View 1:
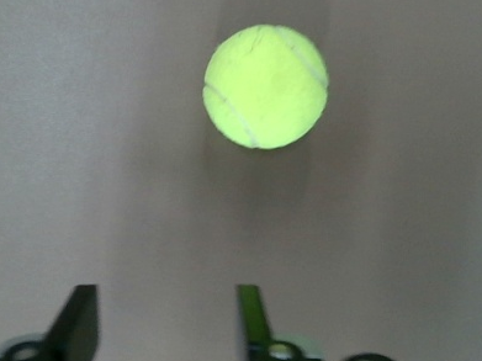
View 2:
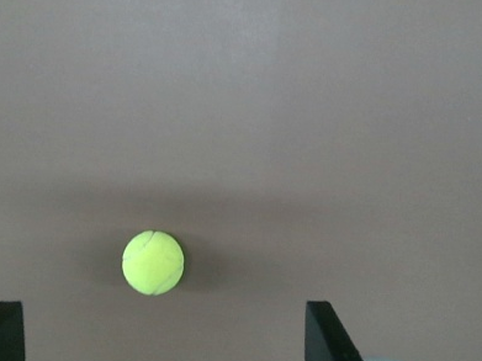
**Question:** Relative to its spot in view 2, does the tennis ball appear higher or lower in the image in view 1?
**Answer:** Higher

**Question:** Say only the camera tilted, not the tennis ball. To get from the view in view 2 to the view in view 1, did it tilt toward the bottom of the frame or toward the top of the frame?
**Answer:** Toward the bottom of the frame

